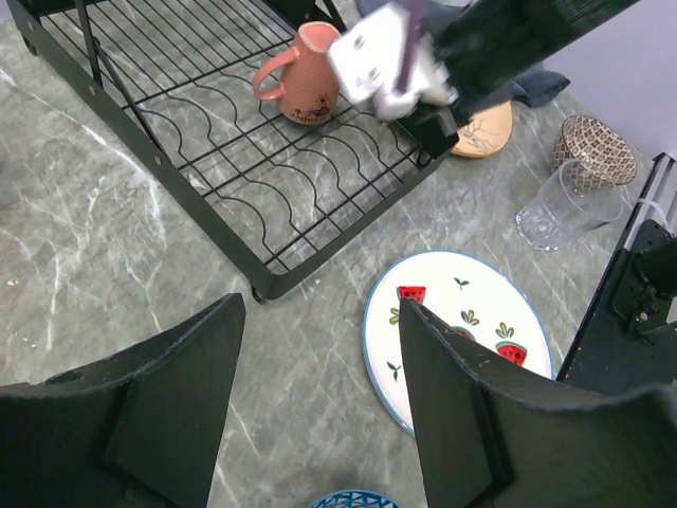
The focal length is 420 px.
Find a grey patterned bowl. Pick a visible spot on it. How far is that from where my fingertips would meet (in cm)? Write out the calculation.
Where the fingertips would meet: at (320, 306), depth ~ 14.9 cm
Grey patterned bowl: at (607, 164), depth ~ 57.6 cm
Forward = object depth - fingertip depth = 57.6 - 14.9 = 42.7 cm
Right of the fingertips ~ 38.6 cm
Down from the fingertips ~ -14.7 cm
Straight-line distance = sqrt(forward**2 + right**2 + down**2) = sqrt(42.7**2 + 38.6**2 + (-14.7)**2) = 59.4 cm
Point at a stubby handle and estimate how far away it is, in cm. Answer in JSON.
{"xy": [290, 57], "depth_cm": 40.4}
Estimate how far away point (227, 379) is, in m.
0.130
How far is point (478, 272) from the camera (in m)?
0.454
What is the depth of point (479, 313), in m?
0.439
